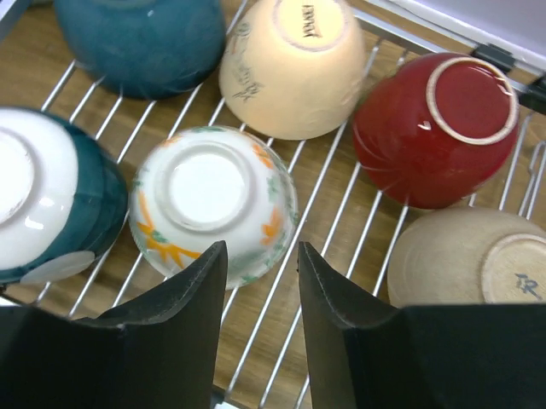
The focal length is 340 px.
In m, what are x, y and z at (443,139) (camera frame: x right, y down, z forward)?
(0.105, -0.042, 0.207)

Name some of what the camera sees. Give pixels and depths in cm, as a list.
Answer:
- cream bowl [294,69]: 21.1 cm
- floral bowl [209,200]: 19.3 cm
- teal bowl [141,38]: 21.2 cm
- dark red bowl [426,128]: 20.9 cm
- teal-and-white bowl [43,205]: 17.9 cm
- beige bowl [461,256]: 19.7 cm

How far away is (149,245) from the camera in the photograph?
8.18 inches

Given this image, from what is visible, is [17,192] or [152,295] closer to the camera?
[152,295]

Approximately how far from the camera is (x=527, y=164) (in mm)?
325

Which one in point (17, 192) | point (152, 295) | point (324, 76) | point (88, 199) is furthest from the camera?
point (324, 76)

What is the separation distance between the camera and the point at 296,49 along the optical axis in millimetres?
206

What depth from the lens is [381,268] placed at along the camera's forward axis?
286 mm

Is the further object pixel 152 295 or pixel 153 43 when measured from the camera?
pixel 153 43

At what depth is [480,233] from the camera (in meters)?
0.199

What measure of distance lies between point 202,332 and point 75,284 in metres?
0.220

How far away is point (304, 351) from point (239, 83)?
214mm

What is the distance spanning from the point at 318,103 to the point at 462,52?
22.2cm

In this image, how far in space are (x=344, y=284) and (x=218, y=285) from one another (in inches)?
2.11

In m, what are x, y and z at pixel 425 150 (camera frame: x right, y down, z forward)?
(0.098, -0.036, 0.217)

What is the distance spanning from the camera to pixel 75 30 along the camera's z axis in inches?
8.50

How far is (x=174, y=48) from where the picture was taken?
226 mm

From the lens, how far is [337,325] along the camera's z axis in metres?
0.062
